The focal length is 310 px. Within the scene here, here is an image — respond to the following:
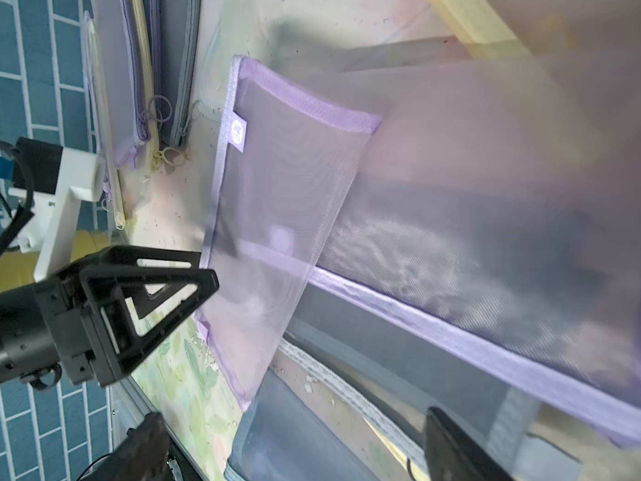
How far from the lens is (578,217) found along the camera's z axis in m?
0.141

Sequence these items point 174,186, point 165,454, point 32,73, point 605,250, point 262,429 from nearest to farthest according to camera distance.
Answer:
point 165,454 < point 605,250 < point 262,429 < point 174,186 < point 32,73

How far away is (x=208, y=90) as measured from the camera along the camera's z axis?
28.0 cm

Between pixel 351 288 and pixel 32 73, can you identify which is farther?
pixel 32 73

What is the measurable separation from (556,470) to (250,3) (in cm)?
32.4

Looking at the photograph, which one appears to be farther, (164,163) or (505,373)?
(164,163)

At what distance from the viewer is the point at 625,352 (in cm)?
13.6

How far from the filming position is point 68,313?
15.8 cm

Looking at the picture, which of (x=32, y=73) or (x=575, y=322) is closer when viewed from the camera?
(x=575, y=322)

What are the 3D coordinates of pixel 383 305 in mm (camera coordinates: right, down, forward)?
(37, 37, 196)

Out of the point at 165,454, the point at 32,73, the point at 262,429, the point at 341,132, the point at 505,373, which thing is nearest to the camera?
the point at 165,454

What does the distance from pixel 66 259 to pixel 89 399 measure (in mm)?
596

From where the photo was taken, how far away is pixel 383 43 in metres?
0.179

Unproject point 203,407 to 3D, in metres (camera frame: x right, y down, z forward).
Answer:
(-0.143, 0.189, 0.362)

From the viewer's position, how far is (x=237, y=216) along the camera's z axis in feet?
0.843

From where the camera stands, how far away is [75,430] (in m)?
0.588

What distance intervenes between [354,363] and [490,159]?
0.140 metres

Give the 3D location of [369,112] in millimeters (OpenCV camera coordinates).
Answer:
(27, -69, 187)

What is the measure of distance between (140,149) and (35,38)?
33.0cm

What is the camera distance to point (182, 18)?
0.286m

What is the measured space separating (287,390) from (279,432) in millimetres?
44

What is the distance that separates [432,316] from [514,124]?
9.5 cm

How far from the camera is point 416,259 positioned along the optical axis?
0.592 feet
